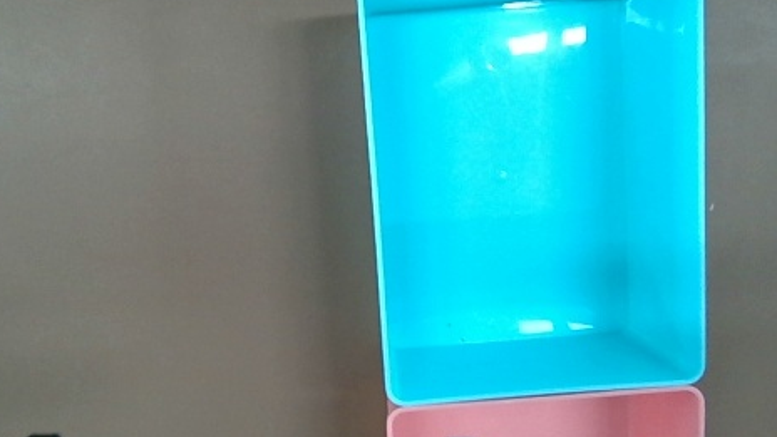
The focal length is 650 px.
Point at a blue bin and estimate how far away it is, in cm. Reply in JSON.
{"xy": [535, 86], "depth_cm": 55.9}
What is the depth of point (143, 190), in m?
0.58
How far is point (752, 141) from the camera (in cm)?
55.9
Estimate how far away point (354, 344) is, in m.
0.59
